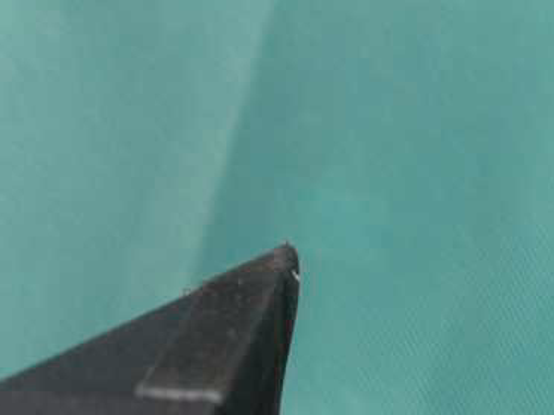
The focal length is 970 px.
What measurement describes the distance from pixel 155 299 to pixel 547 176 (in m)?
0.107

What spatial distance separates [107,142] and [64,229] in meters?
0.024

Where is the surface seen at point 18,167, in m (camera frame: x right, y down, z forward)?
(-0.063, -0.010, 0.236)

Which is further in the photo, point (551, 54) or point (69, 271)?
point (551, 54)

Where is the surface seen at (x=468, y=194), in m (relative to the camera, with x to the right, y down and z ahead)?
(0.050, -0.003, 0.250)

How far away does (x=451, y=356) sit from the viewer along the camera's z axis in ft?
0.791

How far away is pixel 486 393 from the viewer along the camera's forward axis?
240mm

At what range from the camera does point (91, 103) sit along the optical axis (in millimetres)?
242

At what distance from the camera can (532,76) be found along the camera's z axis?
25.8 centimetres

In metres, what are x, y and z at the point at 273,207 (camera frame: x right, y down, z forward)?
(-0.001, 0.000, 0.243)

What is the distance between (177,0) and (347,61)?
4.6cm

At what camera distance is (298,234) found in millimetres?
242

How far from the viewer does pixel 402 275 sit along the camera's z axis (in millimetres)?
244

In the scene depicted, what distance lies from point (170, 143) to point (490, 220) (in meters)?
0.084

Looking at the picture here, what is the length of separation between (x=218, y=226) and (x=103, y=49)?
0.053m

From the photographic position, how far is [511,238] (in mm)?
249

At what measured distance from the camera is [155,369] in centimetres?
9.4

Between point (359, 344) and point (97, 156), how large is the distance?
0.080 meters

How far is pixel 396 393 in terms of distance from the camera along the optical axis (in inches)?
9.36
